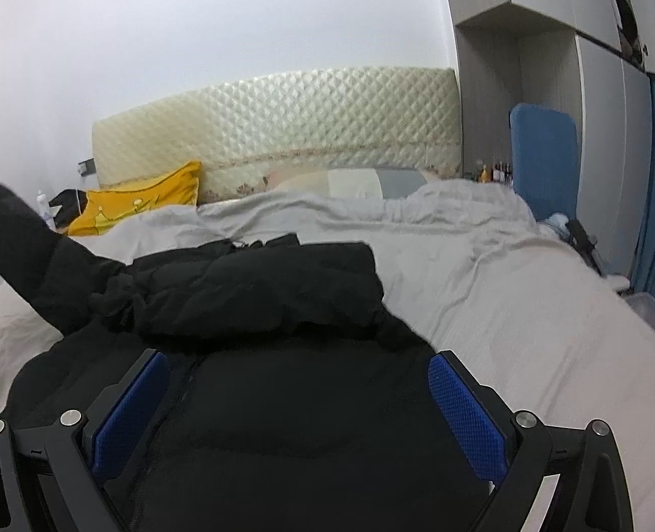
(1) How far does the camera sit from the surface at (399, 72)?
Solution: 43 inches.
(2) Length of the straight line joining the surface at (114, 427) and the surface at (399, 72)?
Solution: 54 inches.
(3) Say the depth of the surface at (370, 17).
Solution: 41 inches.
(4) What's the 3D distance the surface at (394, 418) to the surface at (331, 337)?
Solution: 5 inches.
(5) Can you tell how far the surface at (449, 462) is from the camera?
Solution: 8 inches.
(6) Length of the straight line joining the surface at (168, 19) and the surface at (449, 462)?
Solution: 67 inches.
